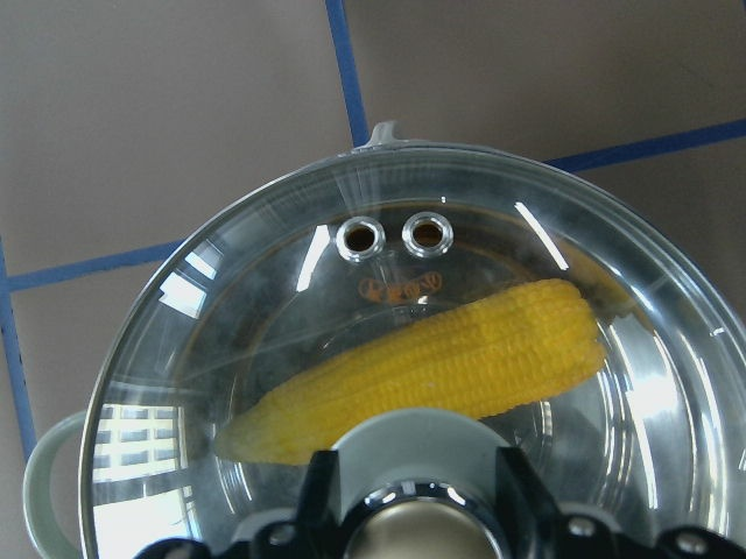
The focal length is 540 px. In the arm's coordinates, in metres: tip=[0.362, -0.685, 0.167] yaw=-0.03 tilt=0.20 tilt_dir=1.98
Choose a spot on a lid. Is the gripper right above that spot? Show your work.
Lid: pixel (278, 278)
Spot straight below the gripper: (416, 478)
Error right in the image ≈ -0.058 m
Error up in the image ≈ 0.066 m
Image right, in the arm's axes = (cos(yaw), sin(yaw)) = (cos(-0.03), sin(-0.03)) = (1.000, -0.030)
Image up, in the arm's axes = (-sin(yaw), cos(yaw)) = (0.030, 1.000)
Move = error right × image right + error up × image up = -0.058 × (1.000, -0.030) + 0.066 × (0.030, 1.000) = (-0.056, 0.068) m
New position = tip + move = (0.362, -0.685) + (-0.056, 0.068) = (0.306, -0.617) m
Length of the move = √((-0.056)² + 0.068²) = 0.088 m
Lined up (within 0.02 m)? 0.088 ≥ 0.02, so no
